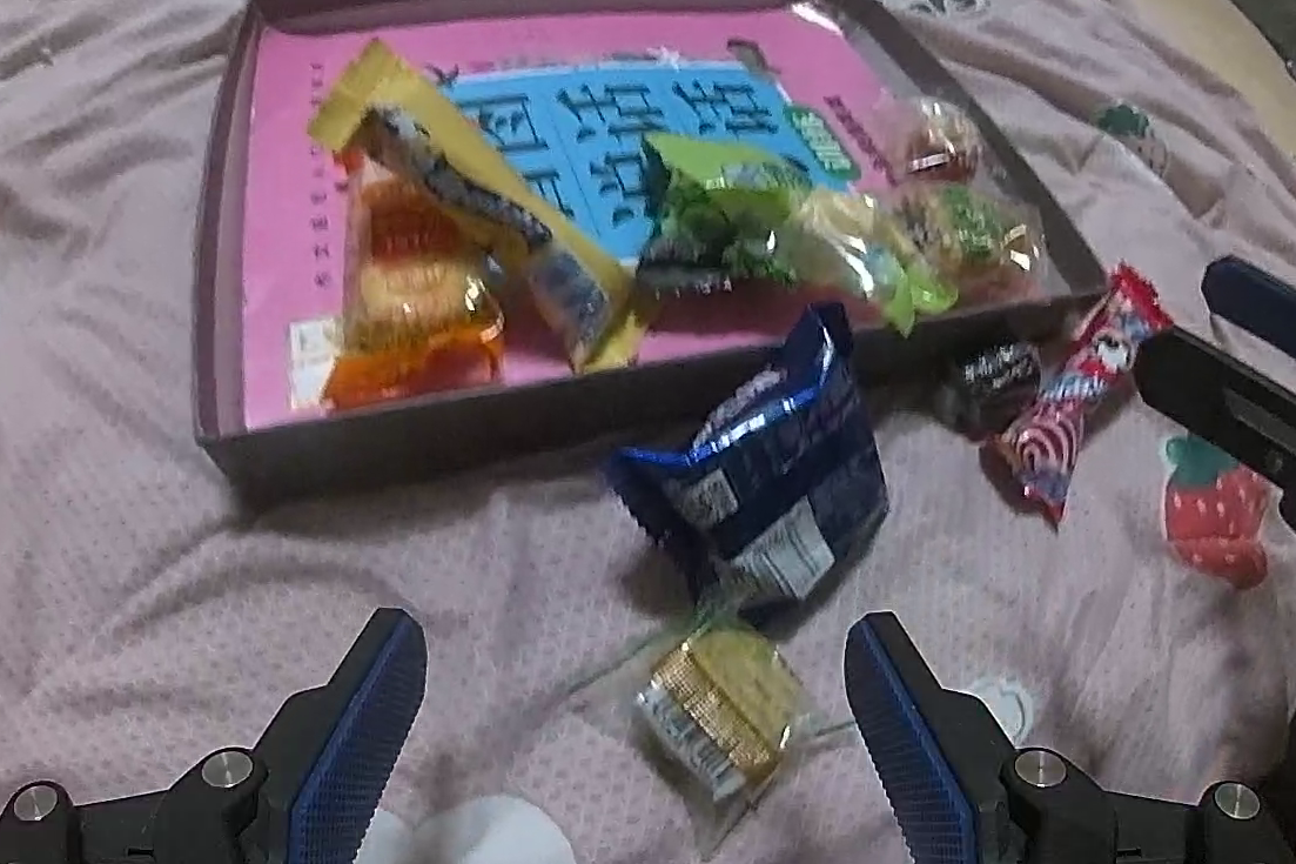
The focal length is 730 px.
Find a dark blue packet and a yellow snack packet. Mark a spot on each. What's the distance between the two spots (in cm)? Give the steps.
Dark blue packet: at (777, 494), depth ≈ 16.5 cm
Yellow snack packet: at (378, 106), depth ≈ 15.8 cm
Offset in the image plane ≈ 13.5 cm
Depth offset = 16.5 - 15.8 = 0.7 cm
Straight-line distance = sqrt(offset in the image plane^2 + depth offset^2) = sqrt(13.5^2 + 0.7^2) = 13.5 cm
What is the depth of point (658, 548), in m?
0.184
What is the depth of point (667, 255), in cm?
20.8
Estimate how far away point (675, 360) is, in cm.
17.2
